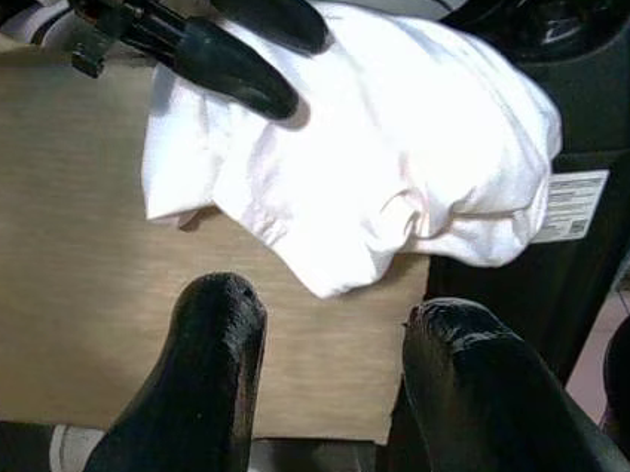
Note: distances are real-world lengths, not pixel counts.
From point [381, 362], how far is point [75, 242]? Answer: About 8 in
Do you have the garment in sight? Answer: Yes
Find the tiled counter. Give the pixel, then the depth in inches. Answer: Can't see any tiled counter
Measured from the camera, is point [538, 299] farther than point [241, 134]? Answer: Yes
